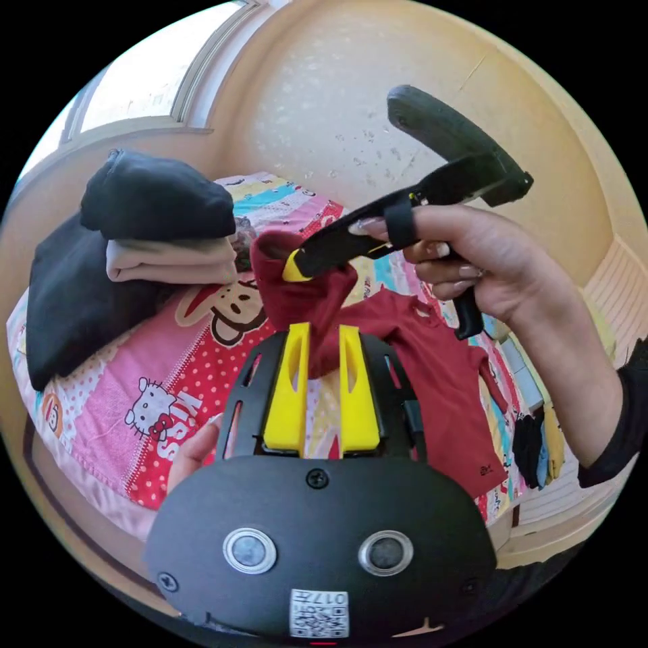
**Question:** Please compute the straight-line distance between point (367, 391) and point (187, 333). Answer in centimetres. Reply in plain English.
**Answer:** Taking depth into account, point (367, 391) and point (187, 333) are 31.0 centimeters apart.

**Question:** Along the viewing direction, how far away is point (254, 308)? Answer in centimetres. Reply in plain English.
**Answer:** As far as I can tell, point (254, 308) is 36.2 centimeters from the camera.

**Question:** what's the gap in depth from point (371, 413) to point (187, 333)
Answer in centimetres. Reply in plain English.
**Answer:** Subtracting the depth of point (371, 413) from that of point (187, 333) gives 19.4 centimeters.

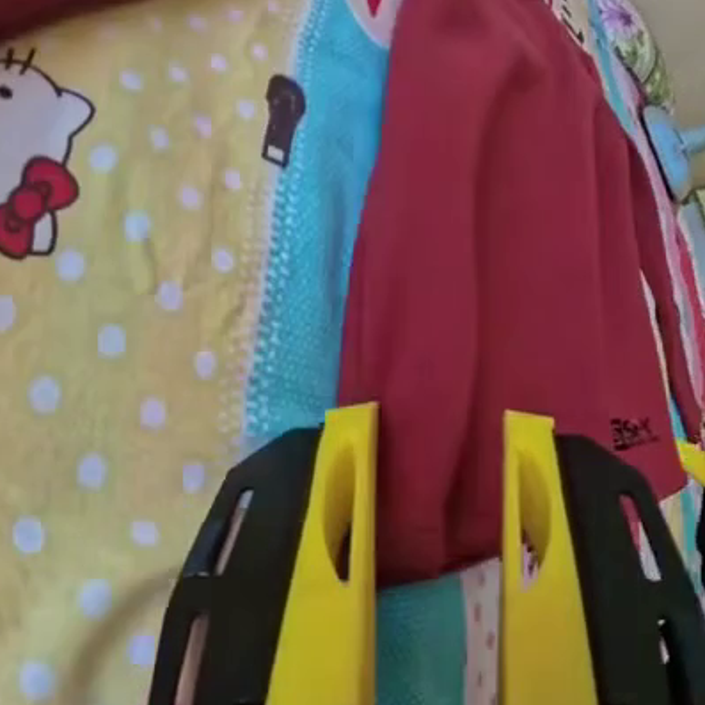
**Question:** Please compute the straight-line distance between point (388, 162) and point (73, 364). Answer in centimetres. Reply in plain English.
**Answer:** Taking depth into account, point (388, 162) and point (73, 364) are 15.5 centimeters apart.

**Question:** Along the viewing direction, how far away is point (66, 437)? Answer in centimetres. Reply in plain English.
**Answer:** As far as I can tell, point (66, 437) is 11.1 centimeters from the camera.

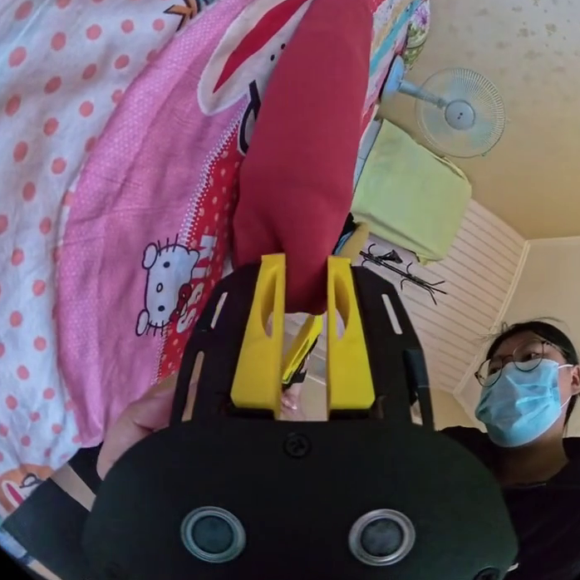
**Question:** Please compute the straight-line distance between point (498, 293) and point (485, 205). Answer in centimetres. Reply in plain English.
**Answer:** Taking depth into account, point (498, 293) and point (485, 205) are 110.2 centimeters apart.

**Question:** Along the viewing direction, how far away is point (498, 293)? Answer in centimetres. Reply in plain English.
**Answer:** As far as I can tell, point (498, 293) is 218.7 centimeters from the camera.

